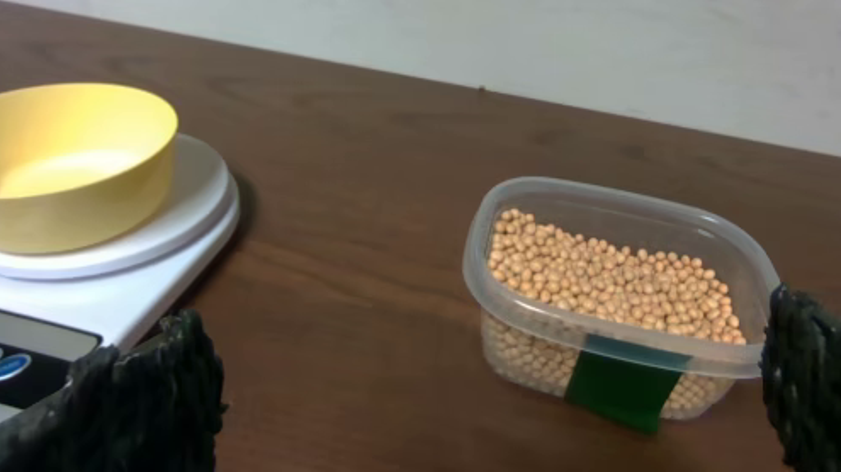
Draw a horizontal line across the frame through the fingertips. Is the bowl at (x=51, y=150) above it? yes
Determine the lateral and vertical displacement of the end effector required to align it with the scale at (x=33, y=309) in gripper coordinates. left: 0.216 m / down: 0.104 m
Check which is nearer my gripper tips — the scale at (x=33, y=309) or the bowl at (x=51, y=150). scale
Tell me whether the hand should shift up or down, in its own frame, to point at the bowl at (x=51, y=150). down
